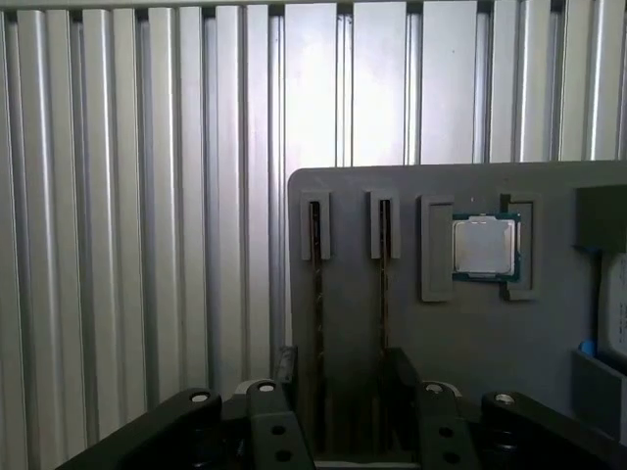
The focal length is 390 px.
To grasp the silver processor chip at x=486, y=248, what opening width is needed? I'd put it at 3 cm.
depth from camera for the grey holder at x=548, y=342 The depth is 22 cm.
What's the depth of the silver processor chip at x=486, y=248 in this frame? That's 21 cm.
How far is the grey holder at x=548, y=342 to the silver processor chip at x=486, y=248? The distance is about 7 cm.
